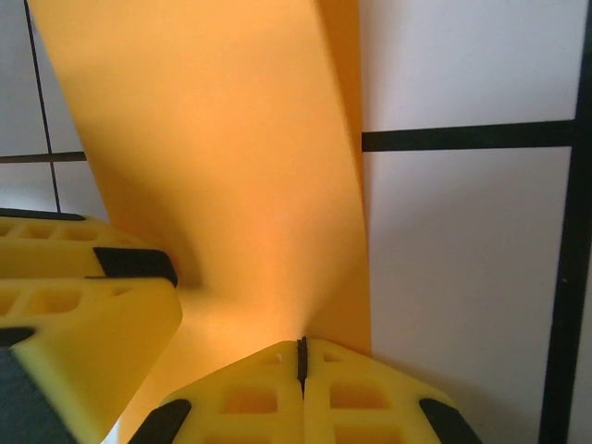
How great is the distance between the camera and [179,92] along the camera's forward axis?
0.092m

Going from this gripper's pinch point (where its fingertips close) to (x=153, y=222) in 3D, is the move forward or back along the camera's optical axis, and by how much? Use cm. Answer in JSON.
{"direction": "forward", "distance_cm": 2.6}

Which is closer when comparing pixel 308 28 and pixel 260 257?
pixel 308 28

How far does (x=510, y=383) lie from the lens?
66mm

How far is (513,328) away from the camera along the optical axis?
2.51 inches

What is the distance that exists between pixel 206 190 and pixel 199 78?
2.8 centimetres

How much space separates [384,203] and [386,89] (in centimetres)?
2.2

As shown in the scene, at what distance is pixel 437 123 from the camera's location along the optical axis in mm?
66

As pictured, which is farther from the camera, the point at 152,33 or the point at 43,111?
the point at 43,111

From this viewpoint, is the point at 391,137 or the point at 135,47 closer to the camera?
the point at 391,137

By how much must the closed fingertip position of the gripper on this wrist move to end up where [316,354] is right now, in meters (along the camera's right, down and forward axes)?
(0.003, -0.006, -0.012)

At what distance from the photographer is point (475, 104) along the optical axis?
6.1 centimetres

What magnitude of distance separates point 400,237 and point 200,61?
6.1 cm

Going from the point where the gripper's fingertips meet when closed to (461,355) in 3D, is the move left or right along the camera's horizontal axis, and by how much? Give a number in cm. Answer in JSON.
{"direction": "right", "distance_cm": 3.0}

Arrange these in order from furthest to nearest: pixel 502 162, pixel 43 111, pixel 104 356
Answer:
pixel 43 111 > pixel 104 356 > pixel 502 162

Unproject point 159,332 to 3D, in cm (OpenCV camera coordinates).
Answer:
(-3.7, 2.9, 10.0)

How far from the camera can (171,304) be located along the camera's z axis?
10.4 centimetres

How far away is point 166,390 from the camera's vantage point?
0.462 feet

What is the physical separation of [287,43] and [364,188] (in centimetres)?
3.3

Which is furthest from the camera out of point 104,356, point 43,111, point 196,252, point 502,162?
point 43,111

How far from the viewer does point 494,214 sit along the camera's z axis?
0.063m

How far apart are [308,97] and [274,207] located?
0.086 feet

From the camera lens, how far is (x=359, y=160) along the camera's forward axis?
7.5cm

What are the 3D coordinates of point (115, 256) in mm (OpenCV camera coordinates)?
(-56, 10, 113)

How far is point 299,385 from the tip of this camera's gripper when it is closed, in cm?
2.5

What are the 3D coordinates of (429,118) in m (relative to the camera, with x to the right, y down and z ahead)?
(0.024, -0.020, 0.066)
